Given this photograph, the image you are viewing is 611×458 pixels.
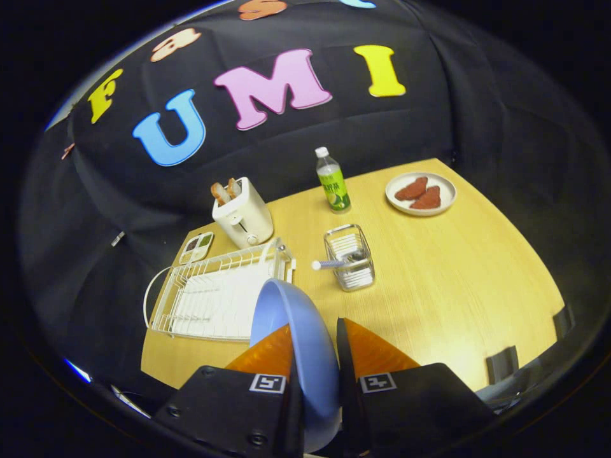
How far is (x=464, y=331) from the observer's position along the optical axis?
0.232 meters

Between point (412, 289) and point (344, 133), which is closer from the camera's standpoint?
point (412, 289)

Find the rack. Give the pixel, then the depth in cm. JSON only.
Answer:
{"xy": [217, 299], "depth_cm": 50.3}

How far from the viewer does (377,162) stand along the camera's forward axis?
2.568ft

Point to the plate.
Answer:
(296,343)

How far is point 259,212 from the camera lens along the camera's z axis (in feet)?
1.935

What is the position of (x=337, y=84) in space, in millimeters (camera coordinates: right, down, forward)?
(95, -591, 558)

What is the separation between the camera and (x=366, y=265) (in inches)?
14.12

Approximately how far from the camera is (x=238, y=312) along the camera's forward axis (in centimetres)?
44.5

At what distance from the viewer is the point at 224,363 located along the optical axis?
0.350 meters

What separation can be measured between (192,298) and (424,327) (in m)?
0.622

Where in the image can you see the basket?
(349,258)

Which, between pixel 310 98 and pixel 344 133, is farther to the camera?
pixel 344 133

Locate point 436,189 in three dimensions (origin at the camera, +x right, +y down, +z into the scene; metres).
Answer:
(0.372, -0.135, 0.506)

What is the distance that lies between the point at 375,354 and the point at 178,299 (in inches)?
27.69

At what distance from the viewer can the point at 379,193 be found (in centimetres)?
61.8

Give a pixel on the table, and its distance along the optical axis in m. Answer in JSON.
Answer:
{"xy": [452, 286], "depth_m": 0.307}

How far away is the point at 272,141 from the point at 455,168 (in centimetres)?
88.8

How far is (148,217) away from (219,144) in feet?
1.902

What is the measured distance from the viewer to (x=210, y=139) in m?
0.648

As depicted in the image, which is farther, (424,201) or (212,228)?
(212,228)
